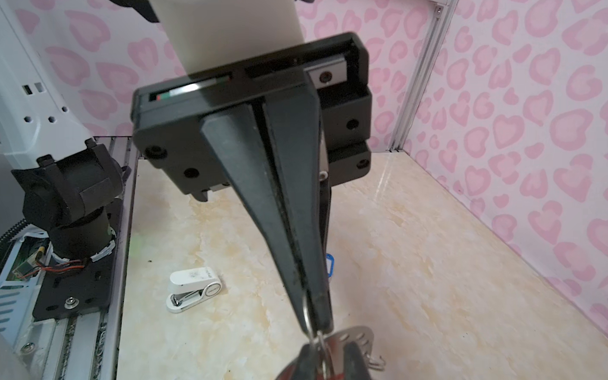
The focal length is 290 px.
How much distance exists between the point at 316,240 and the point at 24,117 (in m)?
0.36

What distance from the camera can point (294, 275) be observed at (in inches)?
3.77

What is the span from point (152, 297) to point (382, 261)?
1.163 feet

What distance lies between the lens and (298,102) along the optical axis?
111 mm

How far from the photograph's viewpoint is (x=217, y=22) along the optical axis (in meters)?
0.11

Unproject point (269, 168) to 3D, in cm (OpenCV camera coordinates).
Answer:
(-1.2, -0.7, 10.7)

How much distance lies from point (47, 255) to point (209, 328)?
243 mm

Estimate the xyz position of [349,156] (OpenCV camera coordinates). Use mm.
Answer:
(25, -16, 152)

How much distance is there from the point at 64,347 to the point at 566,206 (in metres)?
0.80

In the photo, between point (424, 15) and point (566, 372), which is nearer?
point (566, 372)

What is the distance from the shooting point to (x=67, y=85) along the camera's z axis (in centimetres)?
60.1

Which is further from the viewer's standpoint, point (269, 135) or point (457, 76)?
point (457, 76)

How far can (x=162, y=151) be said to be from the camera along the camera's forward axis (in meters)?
0.12

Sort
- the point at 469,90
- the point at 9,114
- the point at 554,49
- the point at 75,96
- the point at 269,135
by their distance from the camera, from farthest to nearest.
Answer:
1. the point at 469,90
2. the point at 75,96
3. the point at 554,49
4. the point at 9,114
5. the point at 269,135

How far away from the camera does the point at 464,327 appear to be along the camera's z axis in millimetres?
424

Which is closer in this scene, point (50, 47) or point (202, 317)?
point (202, 317)

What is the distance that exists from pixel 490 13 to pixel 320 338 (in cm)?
82.5

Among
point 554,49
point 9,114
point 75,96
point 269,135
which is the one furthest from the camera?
point 75,96

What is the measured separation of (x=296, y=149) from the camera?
10.6 centimetres

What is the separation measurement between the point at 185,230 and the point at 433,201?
21.48 inches

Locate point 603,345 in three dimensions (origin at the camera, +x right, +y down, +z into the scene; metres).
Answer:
(0.496, 0.240, 0.432)

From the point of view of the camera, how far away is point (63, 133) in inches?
13.28

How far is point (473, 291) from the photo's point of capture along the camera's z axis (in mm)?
482
